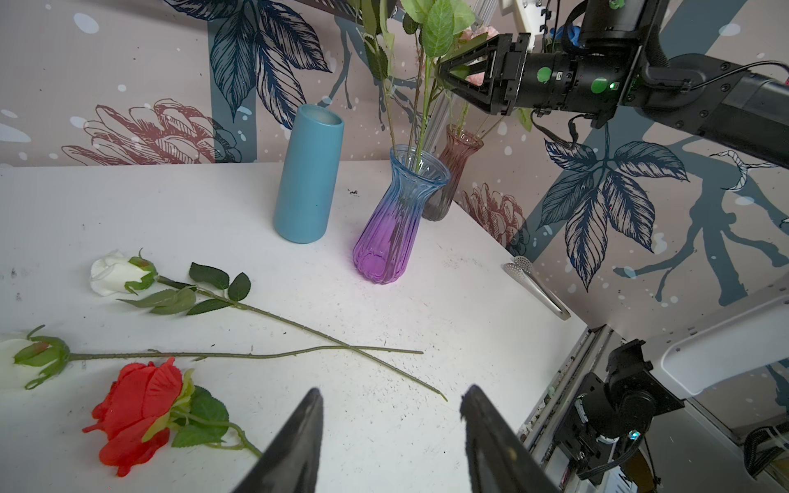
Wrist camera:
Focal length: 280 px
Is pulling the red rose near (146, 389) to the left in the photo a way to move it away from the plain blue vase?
yes
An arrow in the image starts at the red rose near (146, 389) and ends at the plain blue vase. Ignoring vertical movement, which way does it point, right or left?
right
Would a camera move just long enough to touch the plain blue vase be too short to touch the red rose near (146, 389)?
no
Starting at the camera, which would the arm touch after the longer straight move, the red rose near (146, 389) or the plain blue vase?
the plain blue vase
